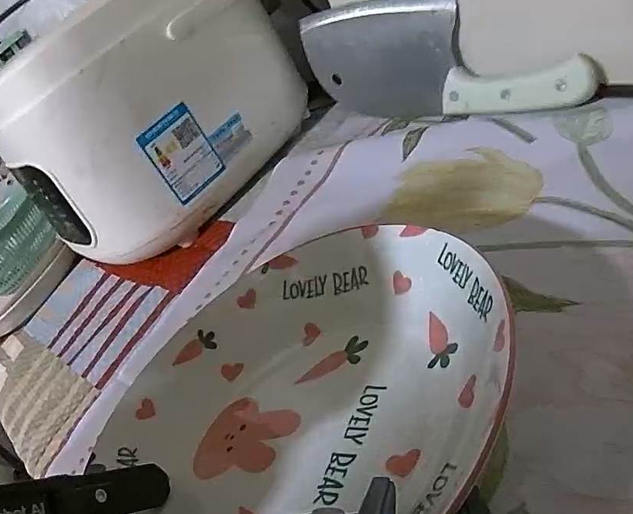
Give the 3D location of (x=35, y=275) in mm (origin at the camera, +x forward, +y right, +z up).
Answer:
(566, -300, -7)

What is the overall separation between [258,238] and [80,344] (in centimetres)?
18.5

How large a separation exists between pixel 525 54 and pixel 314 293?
0.230 metres

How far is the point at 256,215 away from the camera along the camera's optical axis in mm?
427

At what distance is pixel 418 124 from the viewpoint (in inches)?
16.27

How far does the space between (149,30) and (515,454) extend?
368 millimetres

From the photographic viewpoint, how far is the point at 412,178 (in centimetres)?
35.6

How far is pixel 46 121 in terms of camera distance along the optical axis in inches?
14.98

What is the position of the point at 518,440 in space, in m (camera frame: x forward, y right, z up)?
(0.187, 0.071, -0.064)

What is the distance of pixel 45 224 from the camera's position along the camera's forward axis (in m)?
0.623

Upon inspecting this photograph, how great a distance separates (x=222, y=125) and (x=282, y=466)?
0.306 meters

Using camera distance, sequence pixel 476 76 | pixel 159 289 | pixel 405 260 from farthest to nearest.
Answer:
pixel 159 289, pixel 476 76, pixel 405 260

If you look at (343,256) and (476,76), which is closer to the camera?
(343,256)

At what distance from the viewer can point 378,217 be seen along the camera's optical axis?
34.4 cm

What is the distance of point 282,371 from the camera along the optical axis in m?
0.243

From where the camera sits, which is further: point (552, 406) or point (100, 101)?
point (100, 101)

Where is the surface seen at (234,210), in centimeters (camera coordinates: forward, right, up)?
(46.6, -6.7, 3.9)

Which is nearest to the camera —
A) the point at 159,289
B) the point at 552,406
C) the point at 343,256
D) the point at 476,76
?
the point at 552,406

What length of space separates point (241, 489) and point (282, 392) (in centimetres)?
4.6

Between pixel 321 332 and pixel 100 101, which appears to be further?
pixel 100 101

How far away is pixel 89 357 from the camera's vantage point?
1.399 ft

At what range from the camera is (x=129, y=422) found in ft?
0.769

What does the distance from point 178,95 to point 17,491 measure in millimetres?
318
